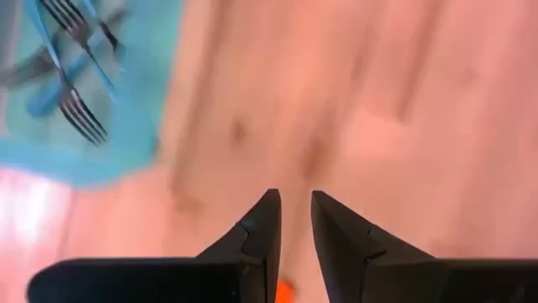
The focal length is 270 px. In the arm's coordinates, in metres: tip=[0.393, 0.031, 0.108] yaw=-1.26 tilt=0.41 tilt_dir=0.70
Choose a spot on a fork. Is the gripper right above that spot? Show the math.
Fork: at (79, 116)
Going straight down, the gripper lands at: (307, 182)
Offset right in the image: about -0.210 m
Offset up in the image: about 0.058 m
Image right, in the arm's axes = (cos(yaw), sin(yaw)) = (cos(-1.26), sin(-1.26)) = (0.306, -0.952)
Image up, in the arm's axes = (-sin(yaw), cos(yaw)) = (0.952, 0.306)
Move = offset right * image right + offset up * image up = -0.210 * (0.306, -0.952) + 0.058 * (0.952, 0.306) = (-0.009, 0.218) m
Goal = tip + move = (0.393, 0.031) + (-0.009, 0.218) = (0.384, 0.249) m
Length of the move = sqrt((-0.009)^2 + 0.218^2) = 0.218 m
Lined up (within 0.02 m)? 0.218 >= 0.02, so no
